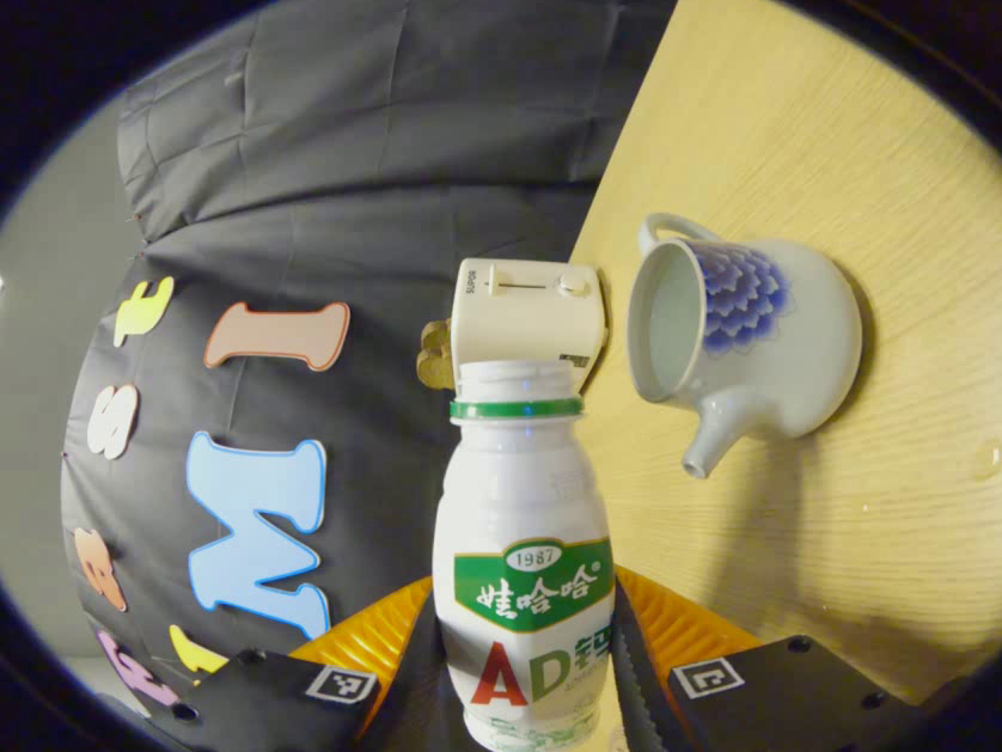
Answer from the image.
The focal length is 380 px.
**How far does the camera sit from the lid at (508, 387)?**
The lid at (508, 387) sits about 9.8cm away.

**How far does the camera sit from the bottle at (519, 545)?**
The bottle at (519, 545) sits about 8.9cm away.

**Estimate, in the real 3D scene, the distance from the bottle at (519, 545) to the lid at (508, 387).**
Straight line: 4.5cm.

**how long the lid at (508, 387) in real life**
Approximately 3.0cm.

